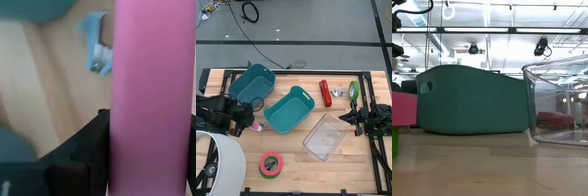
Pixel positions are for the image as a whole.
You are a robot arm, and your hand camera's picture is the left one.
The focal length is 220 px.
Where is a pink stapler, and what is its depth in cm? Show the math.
Location: (154, 75)
Edge pixels: (113, 79), (192, 82)
Apparent size = sqrt((192 - 113)^2 + (82 - 79)^2) = 79 px
Physical size: about 2.8 cm
Depth = focal length * physical size / apparent size = 220 * 2.8 / 79 = 7.8 cm
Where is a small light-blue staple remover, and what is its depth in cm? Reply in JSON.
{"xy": [98, 52], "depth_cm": 20.0}
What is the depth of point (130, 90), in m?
0.076
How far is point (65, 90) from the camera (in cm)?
21.6
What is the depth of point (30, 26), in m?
0.214
